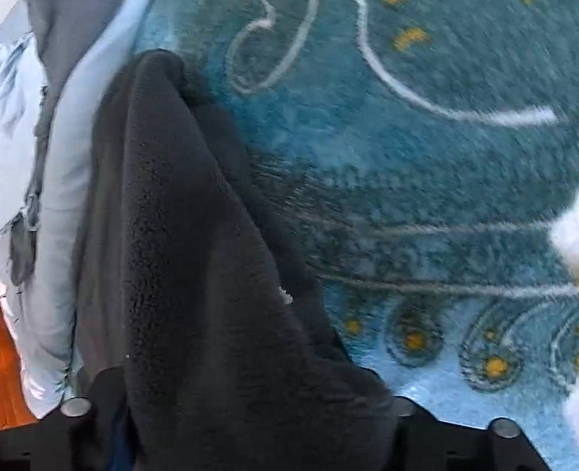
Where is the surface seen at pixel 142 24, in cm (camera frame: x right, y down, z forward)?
(-10.6, -16.2, 23.5)

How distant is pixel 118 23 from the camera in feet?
0.705

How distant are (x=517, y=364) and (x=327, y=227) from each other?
80 mm

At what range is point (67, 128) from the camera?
269 millimetres

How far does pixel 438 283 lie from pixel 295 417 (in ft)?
0.187

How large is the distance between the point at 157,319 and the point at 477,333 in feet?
0.292

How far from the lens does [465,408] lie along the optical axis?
3.77 inches

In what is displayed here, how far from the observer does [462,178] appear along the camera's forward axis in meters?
0.097

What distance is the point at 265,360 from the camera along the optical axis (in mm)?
85

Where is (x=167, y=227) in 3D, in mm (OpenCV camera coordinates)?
(-36, -2, 107)

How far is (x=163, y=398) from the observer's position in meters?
0.082

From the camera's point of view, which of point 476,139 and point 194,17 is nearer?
point 476,139

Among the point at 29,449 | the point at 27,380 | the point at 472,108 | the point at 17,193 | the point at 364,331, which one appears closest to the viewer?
the point at 29,449

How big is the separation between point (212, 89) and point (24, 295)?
0.491 m

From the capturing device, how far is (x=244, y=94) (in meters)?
0.162

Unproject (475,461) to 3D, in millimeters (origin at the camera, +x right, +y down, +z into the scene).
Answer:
(45, 51, 67)

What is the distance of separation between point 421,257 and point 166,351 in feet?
0.254

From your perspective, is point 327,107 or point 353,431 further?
point 327,107

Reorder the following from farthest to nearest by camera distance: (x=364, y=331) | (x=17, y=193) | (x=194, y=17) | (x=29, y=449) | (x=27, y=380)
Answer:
(x=27, y=380) → (x=17, y=193) → (x=194, y=17) → (x=364, y=331) → (x=29, y=449)

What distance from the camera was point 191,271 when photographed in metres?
0.103

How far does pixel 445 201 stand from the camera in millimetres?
102

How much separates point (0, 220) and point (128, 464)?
55.5 cm

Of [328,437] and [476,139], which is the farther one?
[476,139]
